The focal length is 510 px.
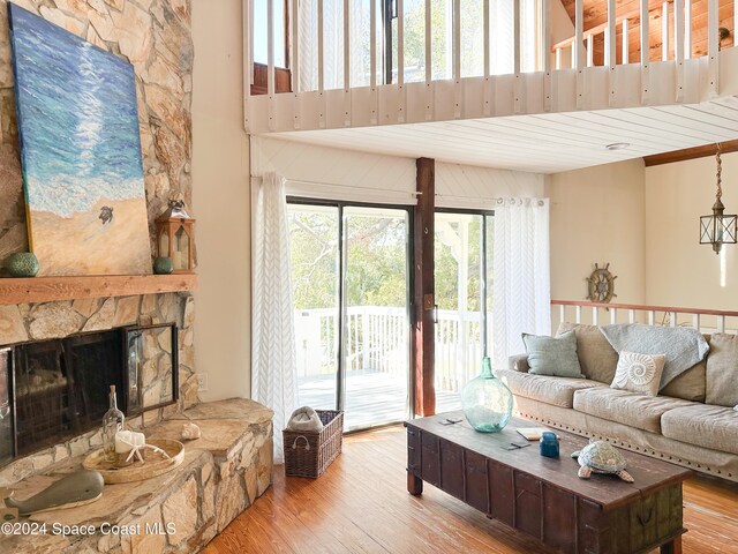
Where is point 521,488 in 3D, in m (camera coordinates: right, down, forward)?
(0.74, 1.02, 2.47)

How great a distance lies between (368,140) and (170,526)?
2930mm

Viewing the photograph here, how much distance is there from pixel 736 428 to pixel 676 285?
11.8 feet

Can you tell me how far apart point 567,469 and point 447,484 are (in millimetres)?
753

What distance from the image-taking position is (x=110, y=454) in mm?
2512

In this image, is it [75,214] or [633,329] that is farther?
[633,329]

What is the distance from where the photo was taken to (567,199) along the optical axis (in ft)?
19.1

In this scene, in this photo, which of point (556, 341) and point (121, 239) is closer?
point (121, 239)

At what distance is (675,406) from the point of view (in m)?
3.49

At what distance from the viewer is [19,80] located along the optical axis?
2297 millimetres

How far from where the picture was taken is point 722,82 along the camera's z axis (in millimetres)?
3080

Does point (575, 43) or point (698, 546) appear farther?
point (575, 43)

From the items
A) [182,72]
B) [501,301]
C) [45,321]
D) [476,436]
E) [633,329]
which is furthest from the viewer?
[501,301]

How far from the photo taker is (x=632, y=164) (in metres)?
6.35

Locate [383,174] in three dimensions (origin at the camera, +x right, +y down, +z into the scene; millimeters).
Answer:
(129, -911, 4562)

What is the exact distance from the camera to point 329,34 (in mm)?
4223

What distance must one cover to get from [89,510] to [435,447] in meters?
1.81

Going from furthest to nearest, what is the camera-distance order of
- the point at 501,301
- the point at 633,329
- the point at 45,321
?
the point at 501,301
the point at 633,329
the point at 45,321

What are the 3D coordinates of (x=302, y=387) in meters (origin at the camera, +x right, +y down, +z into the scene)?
(-0.57, 0.95, 4.42)

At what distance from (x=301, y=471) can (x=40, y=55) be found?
288 cm

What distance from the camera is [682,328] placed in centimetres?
392

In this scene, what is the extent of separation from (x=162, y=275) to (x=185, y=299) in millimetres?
497

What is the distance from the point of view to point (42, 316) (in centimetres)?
243
